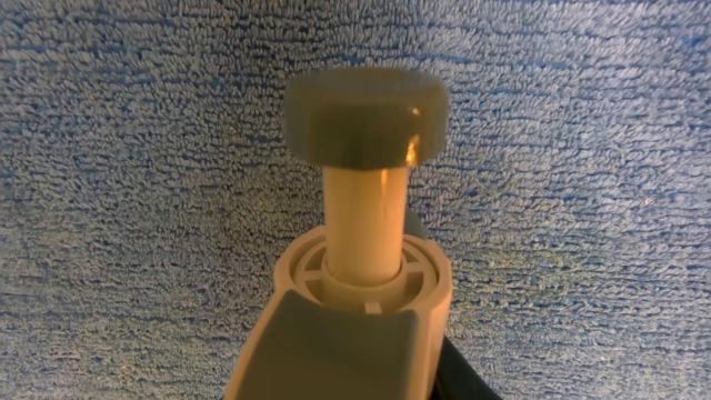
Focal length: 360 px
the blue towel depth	119 mm.
